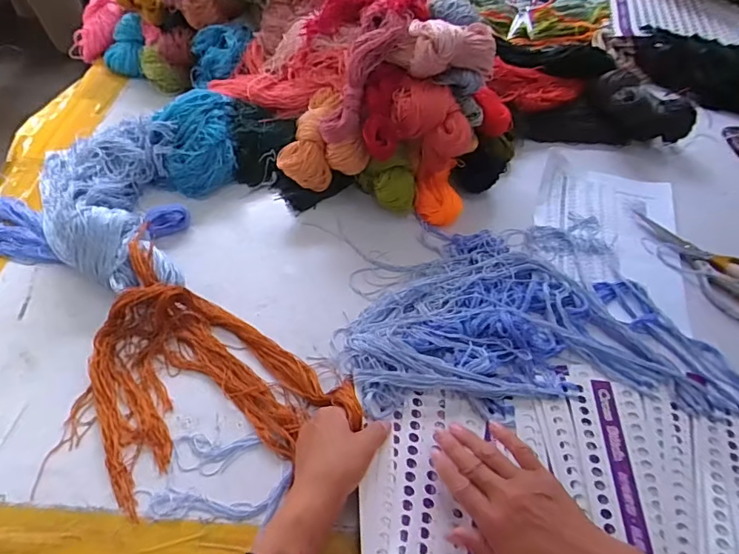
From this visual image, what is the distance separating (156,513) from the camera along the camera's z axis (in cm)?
46.3

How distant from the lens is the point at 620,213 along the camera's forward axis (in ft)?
2.563

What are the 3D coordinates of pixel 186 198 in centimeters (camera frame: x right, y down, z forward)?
(-27.4, -11.7, 72.5)

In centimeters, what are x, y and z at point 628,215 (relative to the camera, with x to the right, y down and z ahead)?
(41.7, -10.0, 78.2)

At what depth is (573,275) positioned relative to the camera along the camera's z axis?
67.8 centimetres

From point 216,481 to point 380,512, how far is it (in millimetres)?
167

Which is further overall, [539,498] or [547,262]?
[547,262]

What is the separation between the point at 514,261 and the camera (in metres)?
0.664

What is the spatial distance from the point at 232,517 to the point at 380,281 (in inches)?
12.90

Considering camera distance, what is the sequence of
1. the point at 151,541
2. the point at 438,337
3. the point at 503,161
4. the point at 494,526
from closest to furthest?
the point at 494,526, the point at 151,541, the point at 438,337, the point at 503,161

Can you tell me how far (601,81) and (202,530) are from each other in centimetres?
95.3

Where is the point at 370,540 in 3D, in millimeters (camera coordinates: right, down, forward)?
(1, 235, 432)

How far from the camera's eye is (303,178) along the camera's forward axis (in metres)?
0.694

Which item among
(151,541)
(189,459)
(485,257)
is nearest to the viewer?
(151,541)

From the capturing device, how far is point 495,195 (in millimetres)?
775

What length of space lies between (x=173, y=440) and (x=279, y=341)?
0.155 m

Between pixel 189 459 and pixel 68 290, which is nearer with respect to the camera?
pixel 189 459

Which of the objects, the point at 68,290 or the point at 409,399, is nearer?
the point at 409,399

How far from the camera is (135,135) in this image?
2.364 feet

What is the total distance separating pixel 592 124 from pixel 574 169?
0.430ft

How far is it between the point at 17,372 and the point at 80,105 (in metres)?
0.518

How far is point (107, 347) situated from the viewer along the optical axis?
1.817 ft

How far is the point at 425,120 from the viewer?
2.121ft
